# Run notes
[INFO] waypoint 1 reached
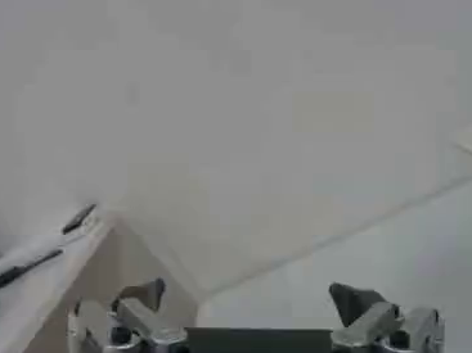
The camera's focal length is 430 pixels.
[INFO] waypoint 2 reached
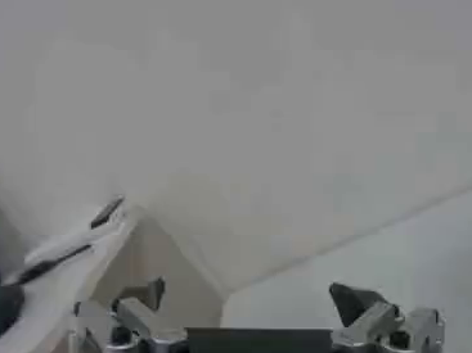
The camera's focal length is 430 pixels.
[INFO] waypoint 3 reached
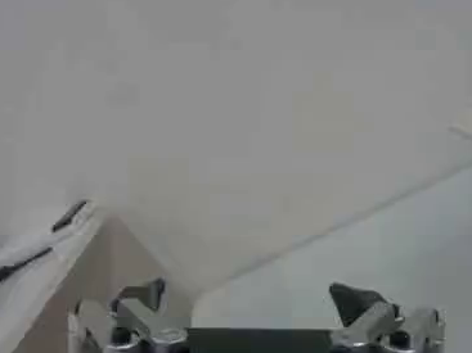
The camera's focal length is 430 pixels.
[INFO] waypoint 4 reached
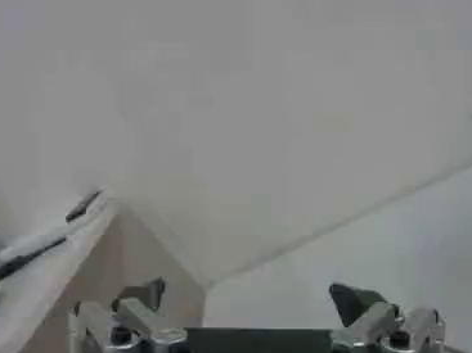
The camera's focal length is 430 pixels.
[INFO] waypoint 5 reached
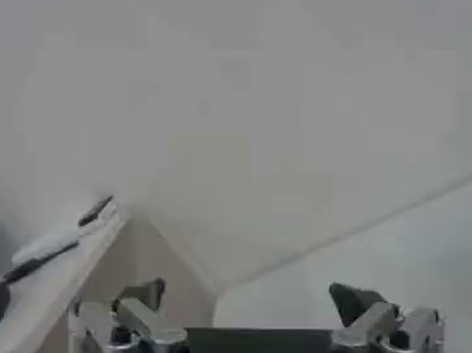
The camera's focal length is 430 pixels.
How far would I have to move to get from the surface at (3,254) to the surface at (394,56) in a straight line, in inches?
28.0 in.
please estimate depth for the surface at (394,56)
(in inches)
23.5 in.
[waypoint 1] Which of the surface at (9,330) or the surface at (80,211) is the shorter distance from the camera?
The surface at (9,330).
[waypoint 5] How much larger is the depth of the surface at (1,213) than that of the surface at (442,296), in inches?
9.6 in.
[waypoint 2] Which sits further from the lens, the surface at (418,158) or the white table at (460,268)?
The surface at (418,158).
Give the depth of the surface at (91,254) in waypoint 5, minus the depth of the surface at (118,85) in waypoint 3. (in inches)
-4.0 in.
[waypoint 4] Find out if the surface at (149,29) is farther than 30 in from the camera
No.
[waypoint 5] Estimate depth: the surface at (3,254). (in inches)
28.8 in.
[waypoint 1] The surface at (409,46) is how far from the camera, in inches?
23.8 in.
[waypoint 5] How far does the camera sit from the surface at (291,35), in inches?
23.5 in.
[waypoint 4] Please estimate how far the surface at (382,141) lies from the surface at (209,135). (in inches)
10.3 in.
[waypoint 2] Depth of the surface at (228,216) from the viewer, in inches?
27.5 in.
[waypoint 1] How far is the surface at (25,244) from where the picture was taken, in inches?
27.7 in.
